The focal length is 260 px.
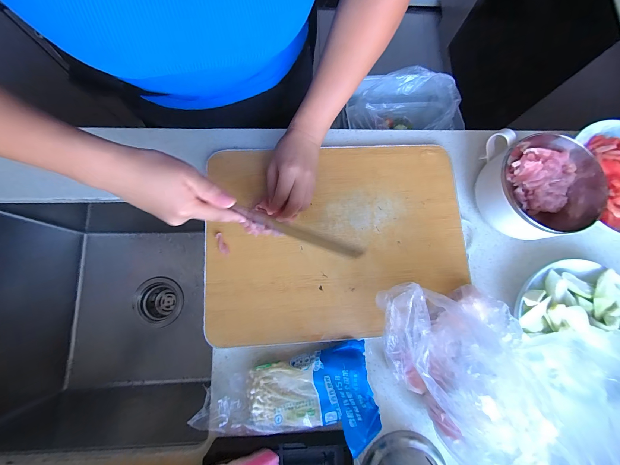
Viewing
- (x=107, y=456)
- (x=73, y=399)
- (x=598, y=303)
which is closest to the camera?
(x=107, y=456)

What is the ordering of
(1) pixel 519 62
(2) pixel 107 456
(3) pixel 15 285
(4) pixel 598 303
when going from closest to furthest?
1. (2) pixel 107 456
2. (4) pixel 598 303
3. (3) pixel 15 285
4. (1) pixel 519 62

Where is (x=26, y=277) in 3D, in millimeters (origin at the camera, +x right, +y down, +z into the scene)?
(-523, 83, 488)

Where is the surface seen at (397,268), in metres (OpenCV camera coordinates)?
(0.132, 0.054, 0.401)

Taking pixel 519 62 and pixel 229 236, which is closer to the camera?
pixel 229 236

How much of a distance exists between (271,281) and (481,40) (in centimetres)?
143.4

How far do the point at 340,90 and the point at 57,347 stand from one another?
0.707 meters

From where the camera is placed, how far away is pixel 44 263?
0.520 metres

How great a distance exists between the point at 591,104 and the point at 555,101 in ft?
0.456

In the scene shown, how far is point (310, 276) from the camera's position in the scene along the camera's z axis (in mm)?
392

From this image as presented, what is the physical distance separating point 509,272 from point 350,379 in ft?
1.005

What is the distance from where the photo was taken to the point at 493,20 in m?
1.105

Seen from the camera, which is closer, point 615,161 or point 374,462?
point 374,462

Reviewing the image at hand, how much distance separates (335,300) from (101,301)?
0.580 m

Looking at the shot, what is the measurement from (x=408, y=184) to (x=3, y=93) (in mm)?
472

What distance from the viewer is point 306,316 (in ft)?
1.243

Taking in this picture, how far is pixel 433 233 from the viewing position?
0.408m

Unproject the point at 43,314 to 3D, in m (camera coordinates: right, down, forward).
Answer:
(-0.513, 0.157, 0.508)

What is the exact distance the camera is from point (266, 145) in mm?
436

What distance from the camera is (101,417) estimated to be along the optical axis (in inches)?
23.80

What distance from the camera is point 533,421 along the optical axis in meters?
0.224

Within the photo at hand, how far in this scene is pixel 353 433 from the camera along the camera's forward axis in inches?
12.15

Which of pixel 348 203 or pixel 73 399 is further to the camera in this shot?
pixel 73 399
